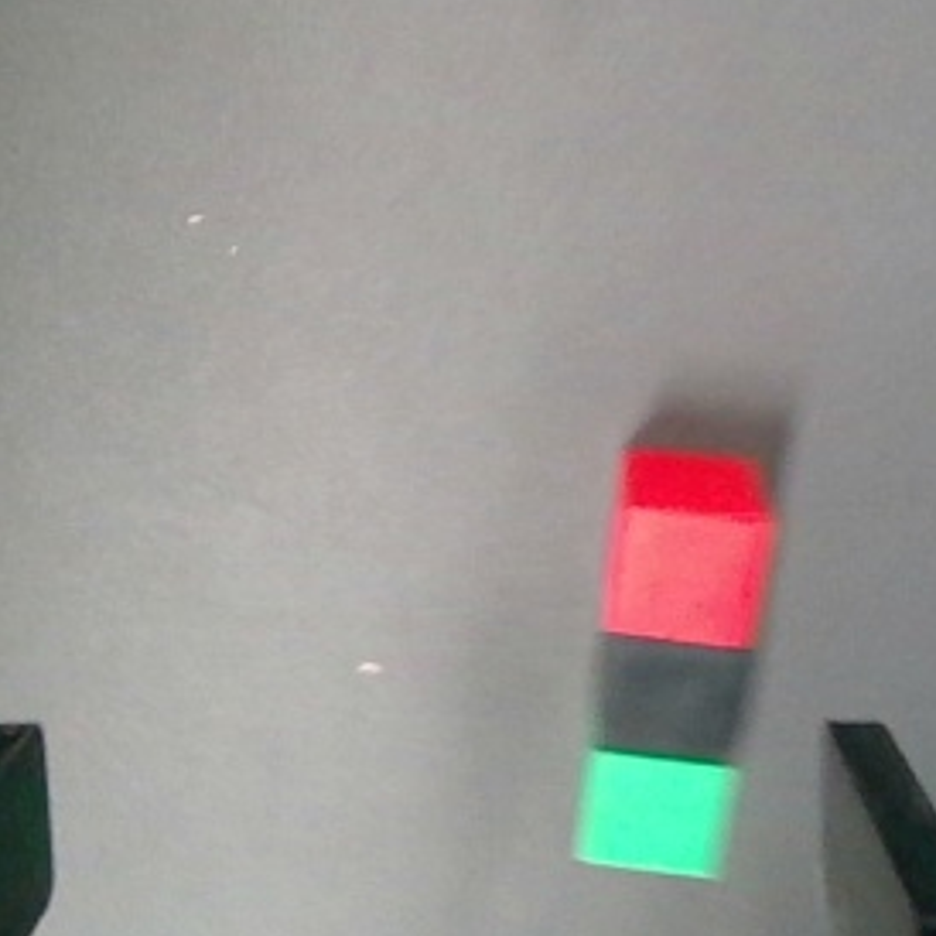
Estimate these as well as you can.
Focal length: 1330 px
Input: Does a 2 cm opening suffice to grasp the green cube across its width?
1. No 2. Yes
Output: 1.
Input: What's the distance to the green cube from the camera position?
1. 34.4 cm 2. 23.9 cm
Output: 1.
